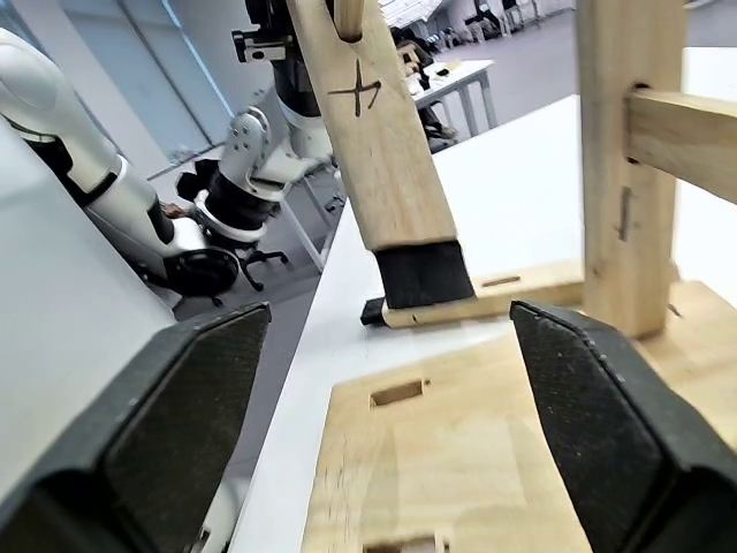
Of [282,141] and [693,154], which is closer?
[693,154]

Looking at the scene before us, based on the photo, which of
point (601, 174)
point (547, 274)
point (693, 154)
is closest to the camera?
point (693, 154)

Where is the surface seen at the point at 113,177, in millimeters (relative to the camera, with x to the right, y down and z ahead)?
(-236, -102, 310)

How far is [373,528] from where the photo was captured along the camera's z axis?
0.561ft

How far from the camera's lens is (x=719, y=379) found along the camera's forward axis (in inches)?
6.18

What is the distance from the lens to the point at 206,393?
7.0 cm

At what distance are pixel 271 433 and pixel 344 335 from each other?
115mm

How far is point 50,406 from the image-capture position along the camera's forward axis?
0.162m

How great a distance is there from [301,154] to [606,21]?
0.797ft

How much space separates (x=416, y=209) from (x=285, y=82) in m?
0.172

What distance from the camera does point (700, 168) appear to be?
0.360 ft

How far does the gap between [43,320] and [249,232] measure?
0.228 m

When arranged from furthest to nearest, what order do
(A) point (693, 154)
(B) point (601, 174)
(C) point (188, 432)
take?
(B) point (601, 174)
(A) point (693, 154)
(C) point (188, 432)

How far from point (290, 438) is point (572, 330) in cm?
25.9

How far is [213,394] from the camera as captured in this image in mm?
72

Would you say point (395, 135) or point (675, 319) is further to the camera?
point (675, 319)

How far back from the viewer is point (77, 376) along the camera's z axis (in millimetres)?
176

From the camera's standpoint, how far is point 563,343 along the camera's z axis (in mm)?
74

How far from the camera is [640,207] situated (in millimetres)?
158

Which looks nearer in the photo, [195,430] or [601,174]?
[195,430]

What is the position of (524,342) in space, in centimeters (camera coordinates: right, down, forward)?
(4.0, 1.3, 9.5)

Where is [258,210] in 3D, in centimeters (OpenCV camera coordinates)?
(-12.7, -8.7, 36.6)

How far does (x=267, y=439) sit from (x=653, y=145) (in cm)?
30.7
